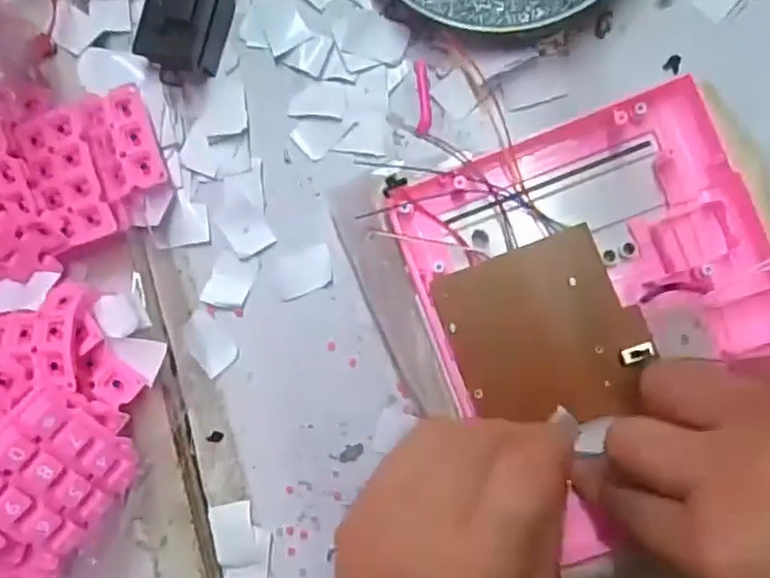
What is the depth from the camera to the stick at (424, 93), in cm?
33.0
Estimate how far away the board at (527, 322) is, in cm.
27.4
